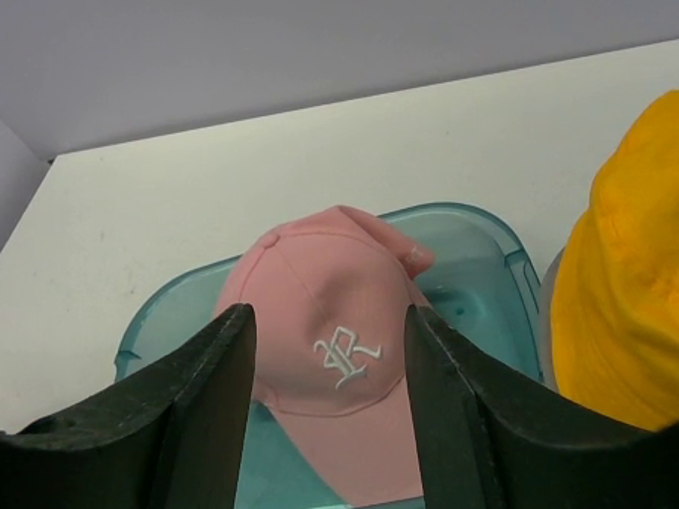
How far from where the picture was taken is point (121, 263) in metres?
0.73

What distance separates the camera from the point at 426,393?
0.375 feet

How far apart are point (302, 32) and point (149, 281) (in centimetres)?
35.1

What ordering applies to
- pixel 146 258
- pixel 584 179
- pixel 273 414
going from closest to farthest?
pixel 273 414, pixel 584 179, pixel 146 258

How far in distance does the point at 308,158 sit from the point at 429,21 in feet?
0.70

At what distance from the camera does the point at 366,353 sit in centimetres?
43.4

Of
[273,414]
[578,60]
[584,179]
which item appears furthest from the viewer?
[578,60]

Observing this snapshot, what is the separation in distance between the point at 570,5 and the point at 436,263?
0.34 m

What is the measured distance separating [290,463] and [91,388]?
26.2 cm

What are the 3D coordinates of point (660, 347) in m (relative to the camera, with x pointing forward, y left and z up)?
(0.244, -0.132, -0.038)

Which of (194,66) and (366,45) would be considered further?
(194,66)

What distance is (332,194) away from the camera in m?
0.67

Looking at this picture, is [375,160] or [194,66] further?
[194,66]

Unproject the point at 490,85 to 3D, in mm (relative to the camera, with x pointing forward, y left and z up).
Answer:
(686, -177, 199)

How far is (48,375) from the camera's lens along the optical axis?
26.16 inches

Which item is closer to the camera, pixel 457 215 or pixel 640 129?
pixel 640 129

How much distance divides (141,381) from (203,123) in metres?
0.82

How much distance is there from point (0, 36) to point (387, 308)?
69.2cm

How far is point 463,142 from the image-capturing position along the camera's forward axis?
25.45 inches

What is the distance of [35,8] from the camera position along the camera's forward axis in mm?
732

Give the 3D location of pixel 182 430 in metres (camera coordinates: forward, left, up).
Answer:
(0.082, 0.022, -0.024)

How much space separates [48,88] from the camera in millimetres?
851

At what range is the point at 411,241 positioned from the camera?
489mm
